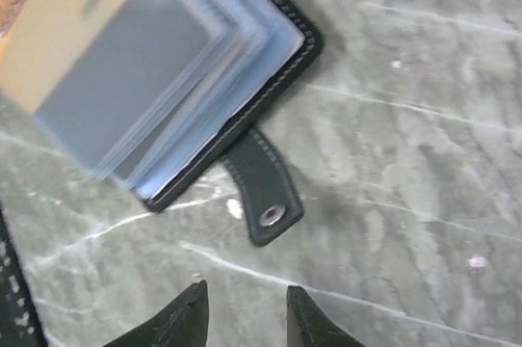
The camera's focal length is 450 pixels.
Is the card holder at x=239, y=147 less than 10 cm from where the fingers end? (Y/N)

Y

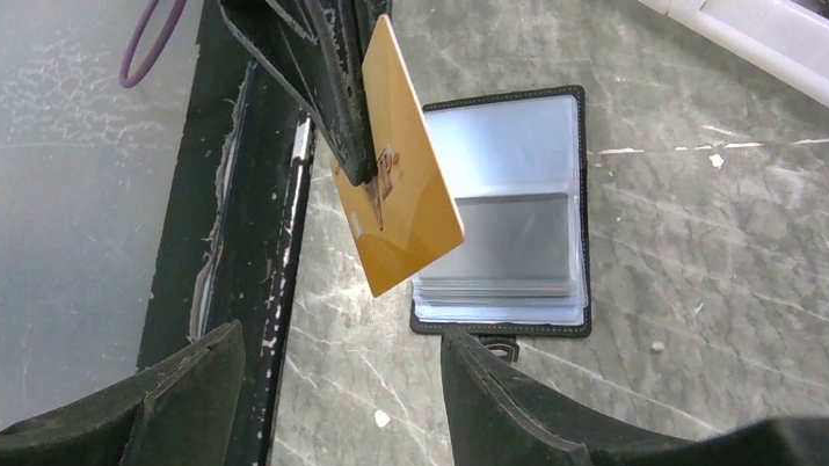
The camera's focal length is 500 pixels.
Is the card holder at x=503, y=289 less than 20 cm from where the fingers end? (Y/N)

Y

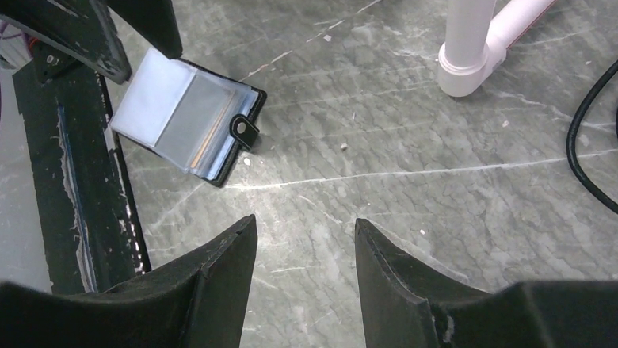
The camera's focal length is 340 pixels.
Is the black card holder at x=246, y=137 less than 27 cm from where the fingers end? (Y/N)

Y

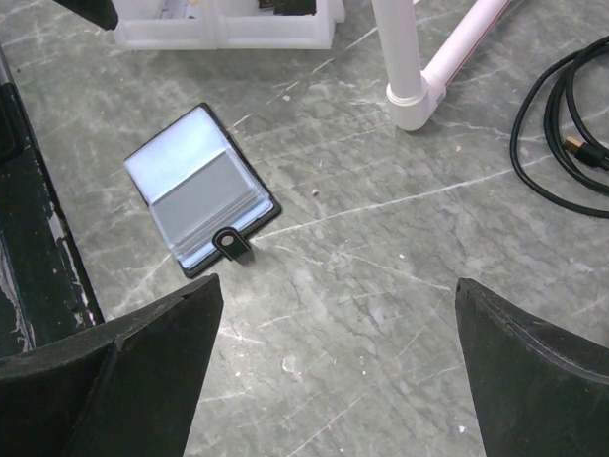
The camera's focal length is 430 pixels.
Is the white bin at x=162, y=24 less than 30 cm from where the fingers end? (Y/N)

N

